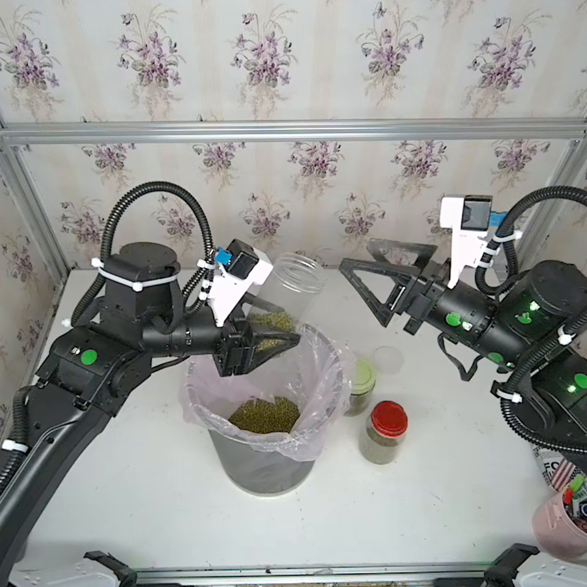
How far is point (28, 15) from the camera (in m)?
0.823
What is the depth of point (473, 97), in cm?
95.9
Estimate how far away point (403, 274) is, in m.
0.461
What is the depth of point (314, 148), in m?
1.042
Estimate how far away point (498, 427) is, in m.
0.962
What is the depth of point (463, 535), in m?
0.829
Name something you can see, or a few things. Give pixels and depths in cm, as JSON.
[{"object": "red lid bean jar", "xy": [387, 423], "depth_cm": 82.3}, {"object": "green lid bean jar", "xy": [365, 381], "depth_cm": 89.5}, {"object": "pink pen cup", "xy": [552, 528], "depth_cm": 76.0}, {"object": "green mung beans pile", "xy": [273, 414], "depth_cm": 92.5}]
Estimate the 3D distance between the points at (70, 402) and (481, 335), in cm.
40.1
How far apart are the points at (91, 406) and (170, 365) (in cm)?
15.0
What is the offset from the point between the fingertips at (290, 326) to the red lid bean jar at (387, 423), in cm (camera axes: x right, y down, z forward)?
17.3, 17.3, 22.2
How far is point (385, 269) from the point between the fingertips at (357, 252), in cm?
7.2
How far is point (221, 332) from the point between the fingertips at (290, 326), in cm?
10.3
